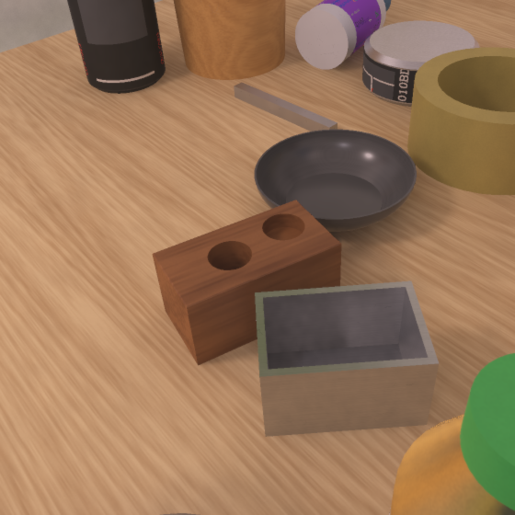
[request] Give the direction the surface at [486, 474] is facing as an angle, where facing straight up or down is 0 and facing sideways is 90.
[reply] 90 degrees
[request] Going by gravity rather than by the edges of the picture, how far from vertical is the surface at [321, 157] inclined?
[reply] 47 degrees
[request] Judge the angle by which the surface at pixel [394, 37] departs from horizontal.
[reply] 0 degrees
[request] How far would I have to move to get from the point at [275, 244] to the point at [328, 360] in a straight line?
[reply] 2in
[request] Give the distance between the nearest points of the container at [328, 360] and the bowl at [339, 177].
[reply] 3in
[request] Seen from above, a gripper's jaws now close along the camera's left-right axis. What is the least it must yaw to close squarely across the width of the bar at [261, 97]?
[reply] 40 degrees
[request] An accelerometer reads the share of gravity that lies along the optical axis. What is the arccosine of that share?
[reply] 49 degrees
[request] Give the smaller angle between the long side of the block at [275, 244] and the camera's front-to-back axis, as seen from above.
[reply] 65 degrees
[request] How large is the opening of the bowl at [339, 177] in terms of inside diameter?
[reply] 4in
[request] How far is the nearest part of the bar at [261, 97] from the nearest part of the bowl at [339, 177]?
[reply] 1in
